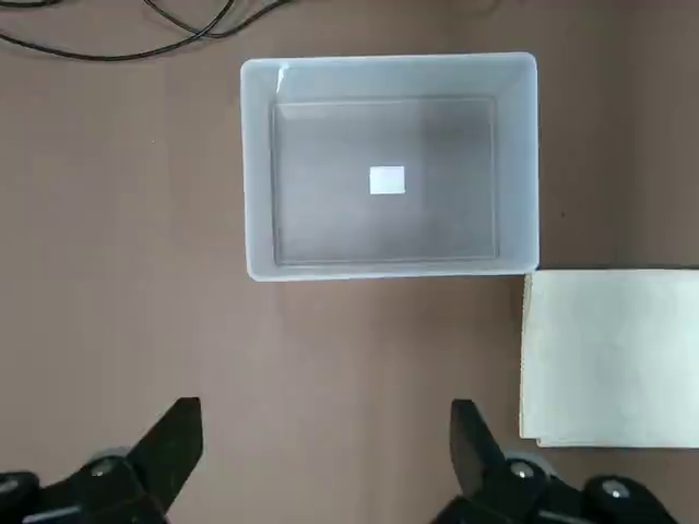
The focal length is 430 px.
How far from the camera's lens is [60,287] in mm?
570

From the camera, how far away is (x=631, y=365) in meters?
0.57

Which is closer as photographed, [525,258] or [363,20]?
[525,258]

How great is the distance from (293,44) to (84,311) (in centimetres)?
45.6

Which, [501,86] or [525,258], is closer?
[525,258]

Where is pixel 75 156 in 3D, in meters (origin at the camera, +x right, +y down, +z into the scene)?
(-0.368, -0.149, 0.562)

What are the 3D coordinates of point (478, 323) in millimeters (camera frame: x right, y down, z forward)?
(172, 75, 572)

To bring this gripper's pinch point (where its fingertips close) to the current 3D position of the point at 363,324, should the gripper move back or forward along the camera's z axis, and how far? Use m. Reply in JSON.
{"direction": "forward", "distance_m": 0.416}

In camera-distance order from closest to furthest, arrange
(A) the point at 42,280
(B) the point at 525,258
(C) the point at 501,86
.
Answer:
1. (B) the point at 525,258
2. (C) the point at 501,86
3. (A) the point at 42,280

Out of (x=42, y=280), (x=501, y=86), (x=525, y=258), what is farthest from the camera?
(x=42, y=280)

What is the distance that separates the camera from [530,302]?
0.56 m

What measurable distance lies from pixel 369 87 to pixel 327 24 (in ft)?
0.37

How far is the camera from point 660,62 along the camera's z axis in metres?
0.55

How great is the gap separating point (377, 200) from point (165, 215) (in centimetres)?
28.4

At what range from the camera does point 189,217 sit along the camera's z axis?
1.856ft

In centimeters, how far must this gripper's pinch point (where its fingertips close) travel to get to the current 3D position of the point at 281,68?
41.8

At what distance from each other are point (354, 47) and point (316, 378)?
0.44 metres

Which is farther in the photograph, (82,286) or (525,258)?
(82,286)

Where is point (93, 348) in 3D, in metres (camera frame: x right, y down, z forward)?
(-0.352, 0.110, 0.574)

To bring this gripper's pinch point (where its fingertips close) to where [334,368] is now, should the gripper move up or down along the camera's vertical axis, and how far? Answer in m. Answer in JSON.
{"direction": "down", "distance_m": 0.086}

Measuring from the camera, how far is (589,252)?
0.57m

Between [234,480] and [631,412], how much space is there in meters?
0.55

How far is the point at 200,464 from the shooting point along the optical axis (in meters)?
0.58

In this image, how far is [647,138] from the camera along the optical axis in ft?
1.83

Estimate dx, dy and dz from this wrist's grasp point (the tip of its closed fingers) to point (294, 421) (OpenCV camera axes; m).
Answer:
(-0.070, 0.160, 0.423)

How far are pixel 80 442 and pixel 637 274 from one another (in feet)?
2.60

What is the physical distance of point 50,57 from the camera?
555 millimetres
